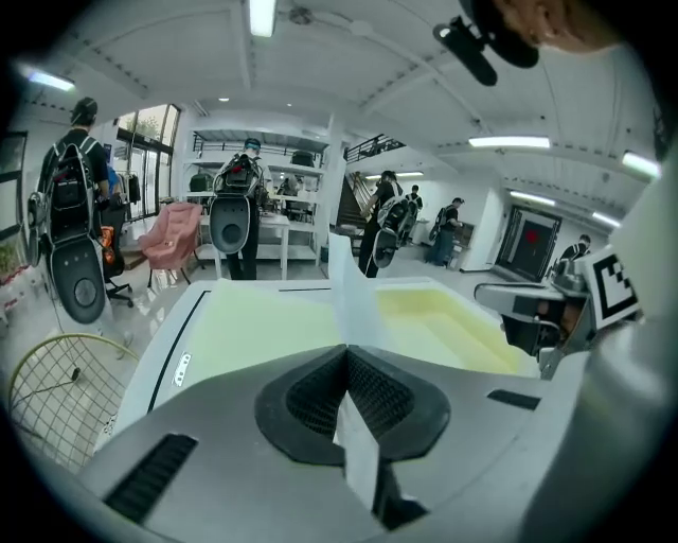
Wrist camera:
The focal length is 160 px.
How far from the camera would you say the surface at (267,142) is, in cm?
roughly 186.1 centimetres

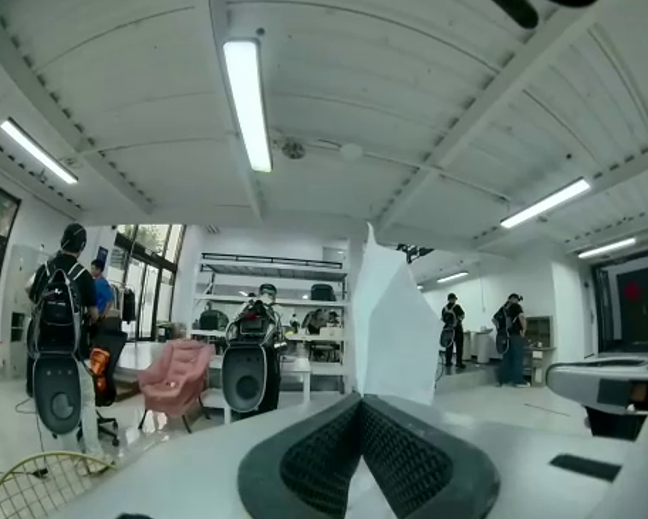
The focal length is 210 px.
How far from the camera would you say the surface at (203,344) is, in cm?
roughly 222.8 centimetres

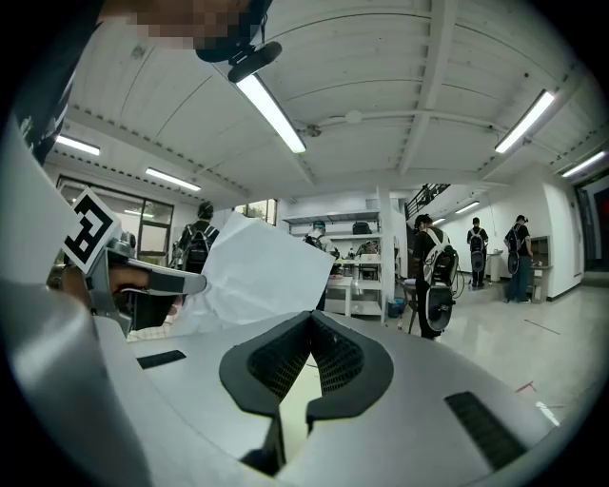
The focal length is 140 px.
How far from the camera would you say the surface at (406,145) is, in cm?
roughly 179.6 centimetres

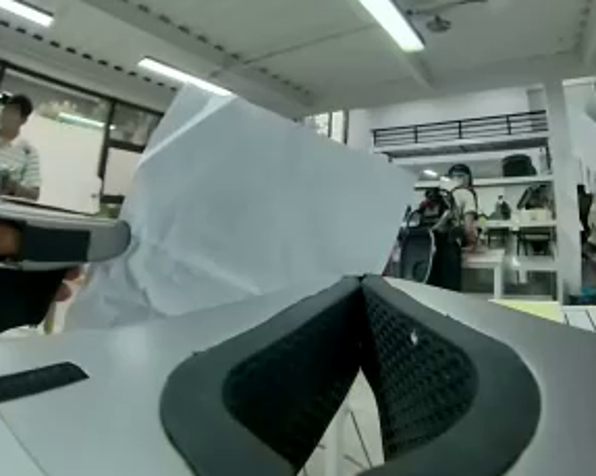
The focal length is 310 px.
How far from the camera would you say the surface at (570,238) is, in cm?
roughly 244.4 centimetres

